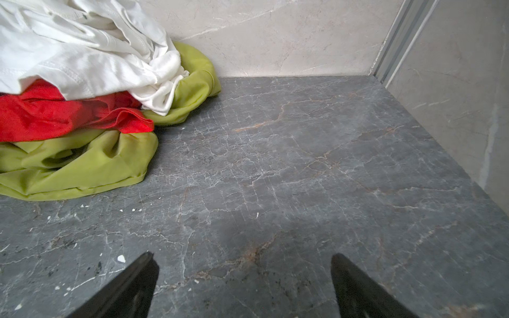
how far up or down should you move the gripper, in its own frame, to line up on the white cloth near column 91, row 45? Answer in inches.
You need 4.1 in up.
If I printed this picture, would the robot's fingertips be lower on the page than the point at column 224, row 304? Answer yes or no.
No.
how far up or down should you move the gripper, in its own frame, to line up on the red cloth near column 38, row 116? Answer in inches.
You need 1.8 in up.
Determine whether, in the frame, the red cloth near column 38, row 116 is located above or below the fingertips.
The red cloth near column 38, row 116 appears above the fingertips in the frame.
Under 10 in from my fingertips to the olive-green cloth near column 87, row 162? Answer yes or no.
yes
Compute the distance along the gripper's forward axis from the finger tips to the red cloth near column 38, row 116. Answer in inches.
Looks like 4.2 in.
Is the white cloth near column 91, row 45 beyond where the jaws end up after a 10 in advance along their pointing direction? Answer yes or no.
no
